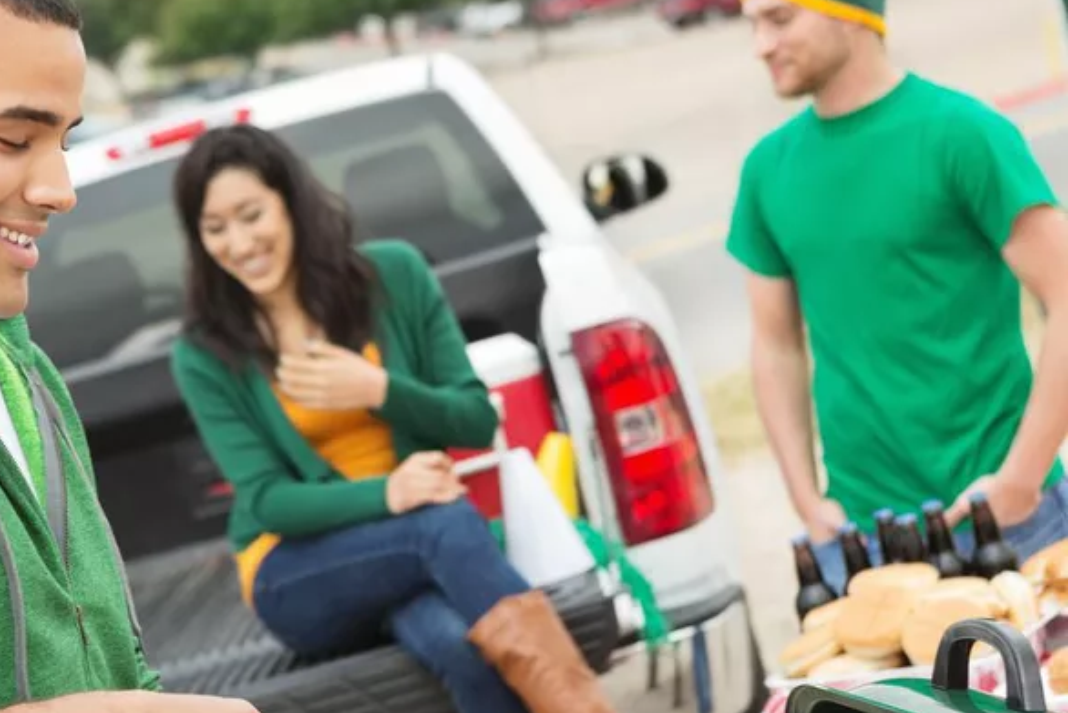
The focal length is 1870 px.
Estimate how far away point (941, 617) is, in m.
2.66
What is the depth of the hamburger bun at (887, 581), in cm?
286.1
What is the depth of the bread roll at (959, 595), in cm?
269.1
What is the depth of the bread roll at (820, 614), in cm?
290.8
